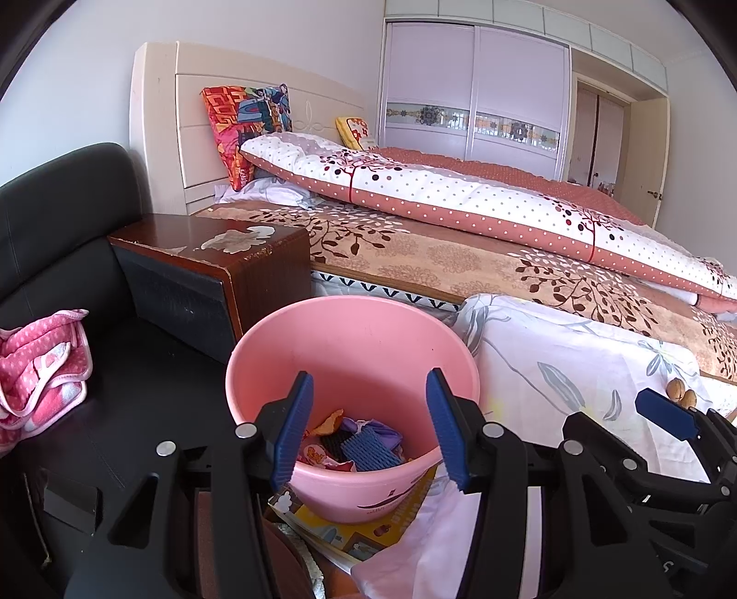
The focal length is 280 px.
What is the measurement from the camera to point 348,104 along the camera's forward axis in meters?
1.526

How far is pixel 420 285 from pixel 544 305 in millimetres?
213

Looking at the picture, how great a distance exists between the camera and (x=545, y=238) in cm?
54.8

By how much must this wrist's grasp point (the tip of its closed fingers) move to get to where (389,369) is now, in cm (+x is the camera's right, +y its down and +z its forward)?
(2.6, 5.0, 22.8)

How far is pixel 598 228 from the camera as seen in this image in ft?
1.628

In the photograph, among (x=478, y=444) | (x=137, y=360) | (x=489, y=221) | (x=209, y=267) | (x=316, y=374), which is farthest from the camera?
(x=489, y=221)

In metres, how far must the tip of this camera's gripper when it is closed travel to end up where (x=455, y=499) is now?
0.136

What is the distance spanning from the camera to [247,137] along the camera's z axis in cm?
72.8

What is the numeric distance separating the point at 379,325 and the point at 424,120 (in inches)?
100.47

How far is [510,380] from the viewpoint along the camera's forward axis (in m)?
0.271

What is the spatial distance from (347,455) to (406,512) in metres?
0.118

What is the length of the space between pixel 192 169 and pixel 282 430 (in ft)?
3.029

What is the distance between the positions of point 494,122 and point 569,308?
2.336m

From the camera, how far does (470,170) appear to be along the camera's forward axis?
4.341 feet

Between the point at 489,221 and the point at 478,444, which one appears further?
the point at 489,221

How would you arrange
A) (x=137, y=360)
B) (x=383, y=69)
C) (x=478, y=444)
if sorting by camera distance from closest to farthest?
(x=478, y=444), (x=137, y=360), (x=383, y=69)

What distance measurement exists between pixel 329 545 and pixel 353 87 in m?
2.278

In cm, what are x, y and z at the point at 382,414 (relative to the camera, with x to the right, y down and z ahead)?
(1.8, 15.9, 38.9)

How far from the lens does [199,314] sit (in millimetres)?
368

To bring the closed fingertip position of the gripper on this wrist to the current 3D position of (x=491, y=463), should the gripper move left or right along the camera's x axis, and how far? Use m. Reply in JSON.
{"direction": "right", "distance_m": 0.033}

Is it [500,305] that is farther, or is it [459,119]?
[459,119]

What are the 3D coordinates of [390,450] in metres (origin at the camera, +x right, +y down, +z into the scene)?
(0.028, 0.194, 0.338)

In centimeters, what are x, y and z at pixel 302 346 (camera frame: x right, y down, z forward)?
(-7.9, 5.0, 33.0)

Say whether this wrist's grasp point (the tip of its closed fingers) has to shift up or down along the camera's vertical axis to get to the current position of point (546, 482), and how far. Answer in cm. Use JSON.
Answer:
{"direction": "down", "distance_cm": 1.7}

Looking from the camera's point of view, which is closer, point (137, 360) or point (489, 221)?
point (137, 360)

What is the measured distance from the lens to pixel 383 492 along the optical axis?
19.4 centimetres

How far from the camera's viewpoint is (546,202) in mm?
544
